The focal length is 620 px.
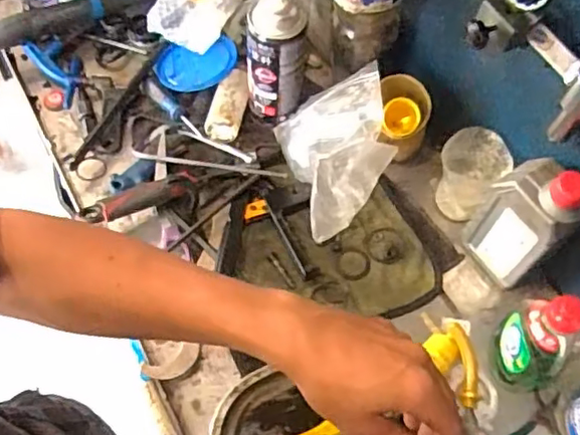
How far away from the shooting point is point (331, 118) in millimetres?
690

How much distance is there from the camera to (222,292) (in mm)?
418

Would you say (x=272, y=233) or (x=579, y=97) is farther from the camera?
(x=272, y=233)

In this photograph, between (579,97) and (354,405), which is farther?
(579,97)

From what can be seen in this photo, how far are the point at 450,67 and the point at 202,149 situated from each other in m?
0.302

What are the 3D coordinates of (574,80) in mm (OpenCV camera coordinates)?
(232, -112, 502)

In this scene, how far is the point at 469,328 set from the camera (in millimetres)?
661

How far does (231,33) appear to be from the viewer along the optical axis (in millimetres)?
782

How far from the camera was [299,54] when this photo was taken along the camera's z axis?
26.46 inches

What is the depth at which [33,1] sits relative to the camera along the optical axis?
33.30 inches

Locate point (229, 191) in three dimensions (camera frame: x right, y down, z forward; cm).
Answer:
(-6.8, -3.0, 69.9)

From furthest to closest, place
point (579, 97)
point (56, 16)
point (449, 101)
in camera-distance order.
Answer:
point (56, 16) → point (449, 101) → point (579, 97)

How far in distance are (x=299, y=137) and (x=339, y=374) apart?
36.8 centimetres

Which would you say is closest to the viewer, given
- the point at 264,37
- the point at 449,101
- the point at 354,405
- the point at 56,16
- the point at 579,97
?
the point at 354,405

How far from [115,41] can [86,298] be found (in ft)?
1.640

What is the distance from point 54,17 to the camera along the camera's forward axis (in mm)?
793

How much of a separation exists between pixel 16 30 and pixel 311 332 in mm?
590

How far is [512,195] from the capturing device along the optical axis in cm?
57.3

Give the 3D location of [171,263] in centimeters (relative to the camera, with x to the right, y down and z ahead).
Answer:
(-8.3, 3.2, 43.1)

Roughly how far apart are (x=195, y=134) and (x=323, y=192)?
0.183 meters

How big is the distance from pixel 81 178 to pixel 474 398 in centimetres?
49.1

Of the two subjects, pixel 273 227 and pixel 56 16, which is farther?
pixel 56 16

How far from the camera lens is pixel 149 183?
67.6 cm
